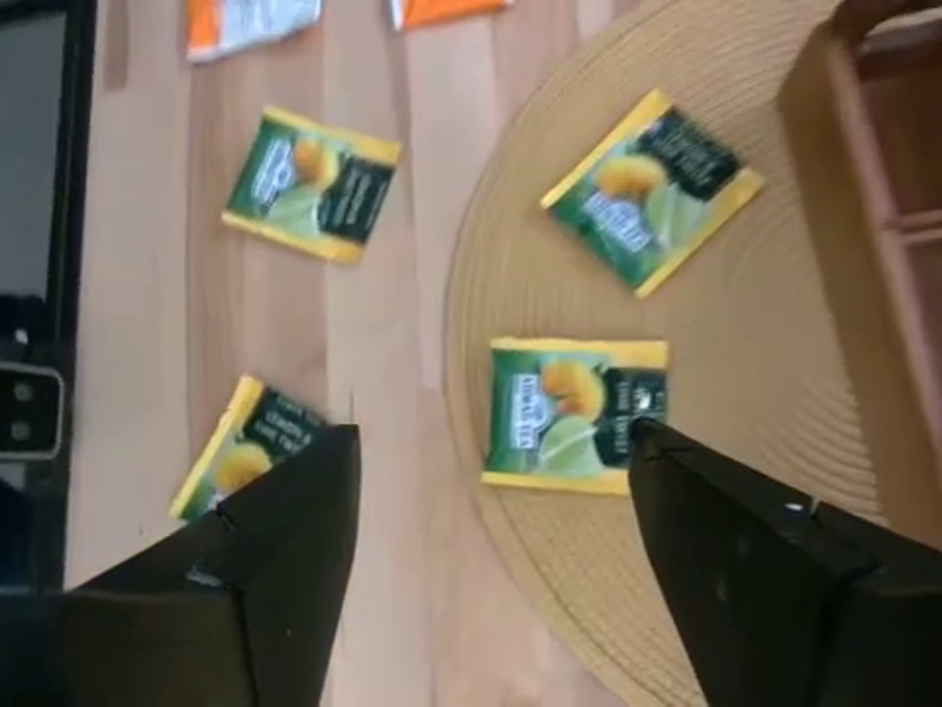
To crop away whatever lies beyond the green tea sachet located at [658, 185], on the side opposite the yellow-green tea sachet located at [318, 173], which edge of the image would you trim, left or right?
right
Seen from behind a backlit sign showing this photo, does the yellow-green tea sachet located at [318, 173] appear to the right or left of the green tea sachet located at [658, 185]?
right
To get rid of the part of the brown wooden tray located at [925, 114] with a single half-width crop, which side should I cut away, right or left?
right
